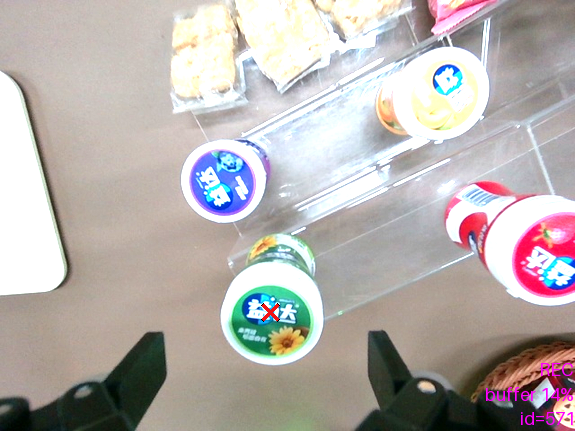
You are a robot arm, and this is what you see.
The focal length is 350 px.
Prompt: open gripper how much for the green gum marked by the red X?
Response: The green gum marked by the red X has a width of 50 millimetres.

